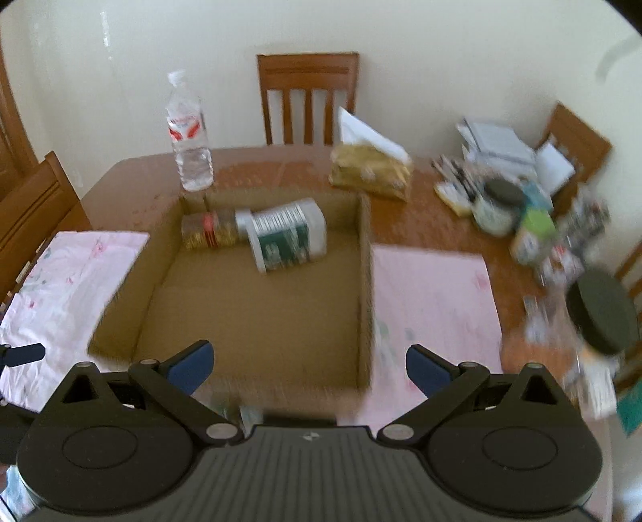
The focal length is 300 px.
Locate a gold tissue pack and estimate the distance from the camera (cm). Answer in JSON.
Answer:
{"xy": [369, 169], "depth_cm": 44.6}

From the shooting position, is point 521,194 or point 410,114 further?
point 410,114

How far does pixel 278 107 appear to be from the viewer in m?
1.063

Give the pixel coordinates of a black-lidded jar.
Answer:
(602, 317)

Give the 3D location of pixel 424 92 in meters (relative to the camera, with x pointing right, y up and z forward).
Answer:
(0.460, 0.743, 0.988)

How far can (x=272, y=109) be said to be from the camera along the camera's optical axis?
1072mm

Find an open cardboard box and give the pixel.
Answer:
(363,281)

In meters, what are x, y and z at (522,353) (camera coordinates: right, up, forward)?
(0.227, -0.084, 0.254)

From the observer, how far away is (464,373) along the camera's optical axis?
8.2 cm

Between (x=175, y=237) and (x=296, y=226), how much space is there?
173mm

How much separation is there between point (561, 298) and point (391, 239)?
0.820 ft

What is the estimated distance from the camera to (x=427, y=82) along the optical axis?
95.0 centimetres

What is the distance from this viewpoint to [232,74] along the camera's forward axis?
3.267 feet

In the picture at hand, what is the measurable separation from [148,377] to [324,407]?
17.0 centimetres

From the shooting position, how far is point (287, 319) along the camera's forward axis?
309 millimetres

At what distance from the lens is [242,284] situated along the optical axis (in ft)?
1.124

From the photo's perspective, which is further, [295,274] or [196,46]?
[196,46]

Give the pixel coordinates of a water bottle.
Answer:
[189, 139]

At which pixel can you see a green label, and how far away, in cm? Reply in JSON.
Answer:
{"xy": [287, 237], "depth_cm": 32.0}

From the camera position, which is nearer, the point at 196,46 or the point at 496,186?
the point at 496,186

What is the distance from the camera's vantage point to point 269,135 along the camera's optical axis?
1.122 meters

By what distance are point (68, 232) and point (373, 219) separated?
1.896ft
